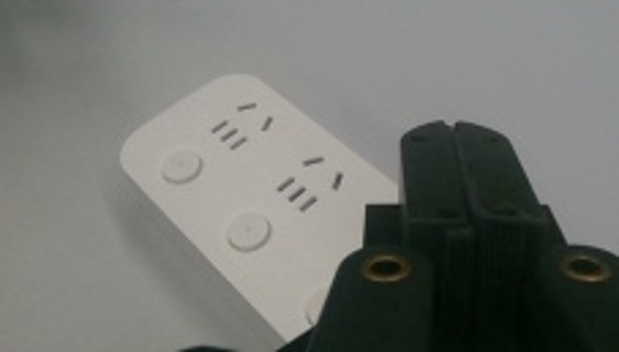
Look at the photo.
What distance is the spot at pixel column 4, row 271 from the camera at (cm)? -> About 26.3 cm.
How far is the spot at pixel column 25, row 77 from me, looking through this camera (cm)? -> I'd say 33.1 cm.
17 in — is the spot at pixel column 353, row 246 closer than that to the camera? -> yep
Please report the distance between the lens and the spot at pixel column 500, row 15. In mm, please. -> That's 317 mm.
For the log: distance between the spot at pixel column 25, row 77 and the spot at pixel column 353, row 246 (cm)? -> Looks like 21.8 cm.
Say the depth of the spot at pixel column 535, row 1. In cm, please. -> Around 32.1 cm.
